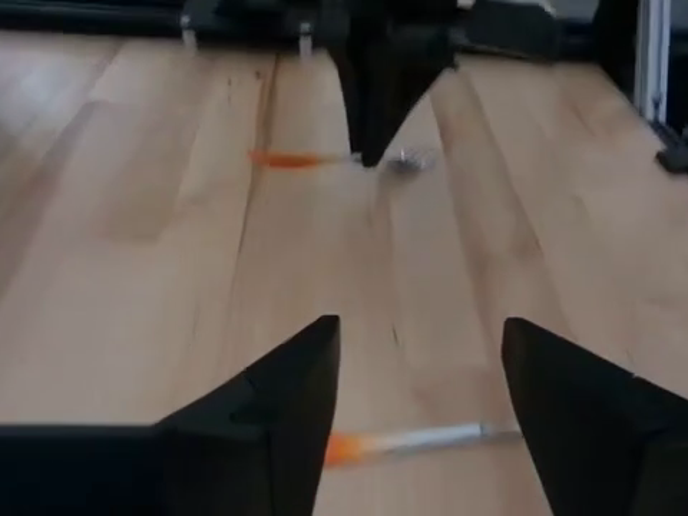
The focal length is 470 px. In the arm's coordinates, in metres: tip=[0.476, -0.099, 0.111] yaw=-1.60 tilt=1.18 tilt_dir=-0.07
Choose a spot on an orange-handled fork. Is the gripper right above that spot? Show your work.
Orange-handled fork: at (404, 440)
Going straight down, the gripper lands at: (388, 511)
Error right in the image ≈ 0.007 m
Error up in the image ≈ 0.027 m
Image right, in the arm's axes = (cos(yaw), sin(yaw)) = (cos(-1.60), sin(-1.60)) = (-0.029, -1.000)
Image up, in the arm's axes = (-sin(yaw), cos(yaw)) = (1.000, -0.029)
Move = error right · image right + error up · image up = 0.007 · (-0.029, -1.000) + 0.027 · (1.000, -0.029) = (0.027, -0.008) m
Goal = tip + move = (0.476, -0.099) + (0.027, -0.008) = (0.503, -0.107) m
Distance to move = √(0.027² + (-0.008)²) = 0.028 m
Lined up (within 0.02 m)? 0.028 ≥ 0.02, so no
